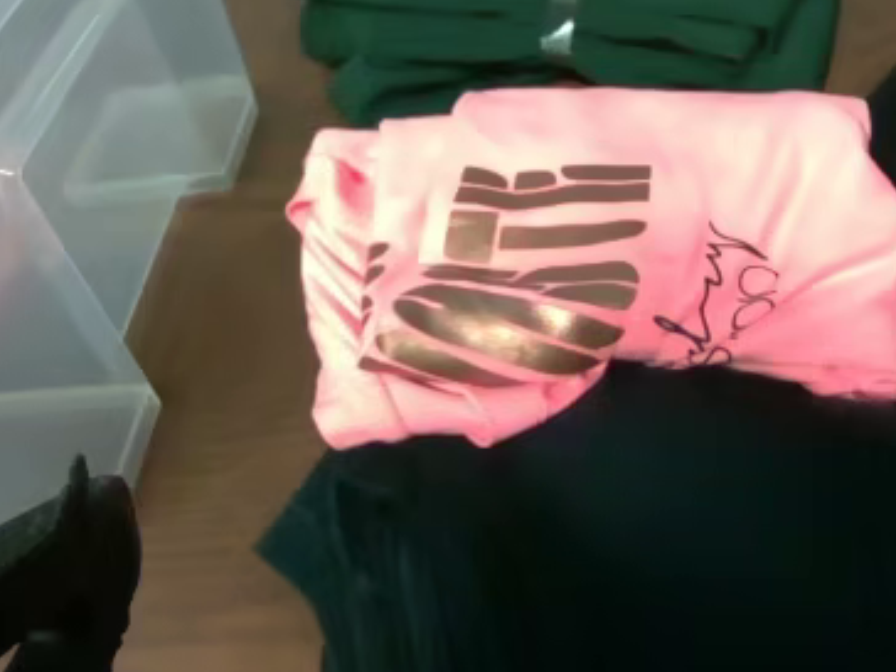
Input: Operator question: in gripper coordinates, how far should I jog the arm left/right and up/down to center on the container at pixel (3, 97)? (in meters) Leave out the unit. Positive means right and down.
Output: [-0.133, -0.025]
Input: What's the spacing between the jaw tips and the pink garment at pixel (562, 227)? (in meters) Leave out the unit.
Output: 0.157
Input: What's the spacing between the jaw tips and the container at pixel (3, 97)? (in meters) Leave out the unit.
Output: 0.185
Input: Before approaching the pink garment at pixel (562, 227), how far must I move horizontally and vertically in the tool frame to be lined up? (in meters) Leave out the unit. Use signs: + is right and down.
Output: [0.009, 0.022]
